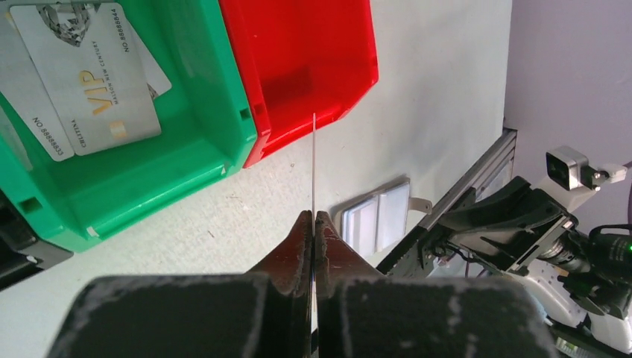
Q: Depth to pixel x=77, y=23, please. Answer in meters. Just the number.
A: 0.187
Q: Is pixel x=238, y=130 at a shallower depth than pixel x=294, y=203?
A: Yes.
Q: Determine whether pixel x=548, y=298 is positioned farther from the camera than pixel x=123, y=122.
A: Yes.
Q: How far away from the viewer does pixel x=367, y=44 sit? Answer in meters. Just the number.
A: 0.249
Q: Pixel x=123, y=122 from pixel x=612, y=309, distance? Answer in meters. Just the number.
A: 0.595
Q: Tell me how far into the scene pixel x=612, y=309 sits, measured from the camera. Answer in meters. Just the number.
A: 0.418
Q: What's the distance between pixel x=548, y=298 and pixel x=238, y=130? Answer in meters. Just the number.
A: 0.616
